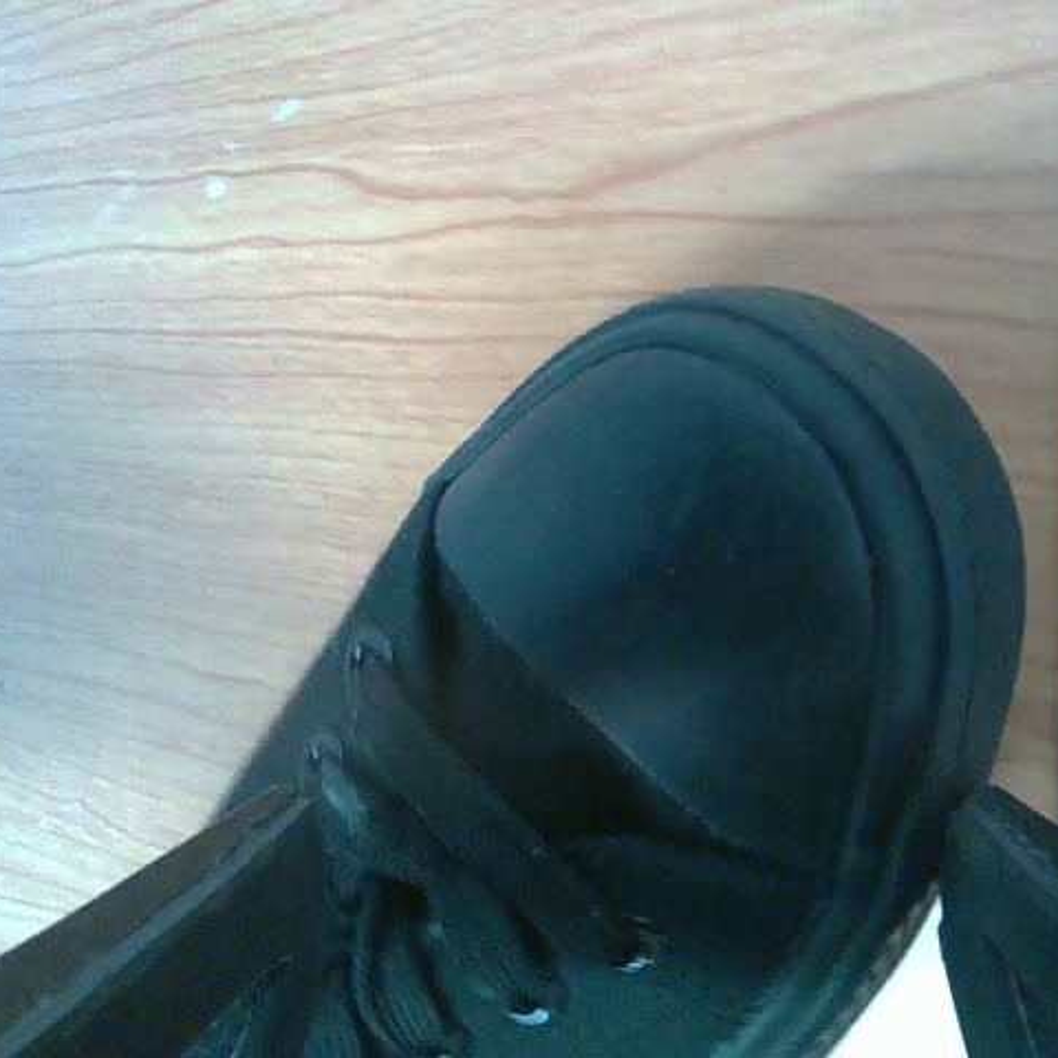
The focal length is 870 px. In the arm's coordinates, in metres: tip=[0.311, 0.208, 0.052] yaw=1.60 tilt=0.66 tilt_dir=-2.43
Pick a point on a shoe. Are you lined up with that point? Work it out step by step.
Shoe: pixel (644, 726)
Spot straight below the gripper: (655, 819)
Error right in the image ≈ -0.001 m
Error up in the image ≈ 0.011 m
Image right, in the arm's axes = (cos(yaw), sin(yaw)) = (cos(1.60), sin(1.60)) = (-0.029, 1.000)
Image up, in the arm's axes = (-sin(yaw), cos(yaw)) = (-1.000, -0.029)
Move = error right × image right + error up × image up = -0.001 × (-0.029, 1.000) + 0.011 × (-1.000, -0.029) = (-0.011, -0.001) m
Target = tip + move = (0.311, 0.208) + (-0.011, -0.001) = (0.300, 0.207) m
Length of the move = √((-0.011)² + (-0.001)²) = 0.011 m
Lined up (within 0.02 m)? 0.011 < 0.02, so yes
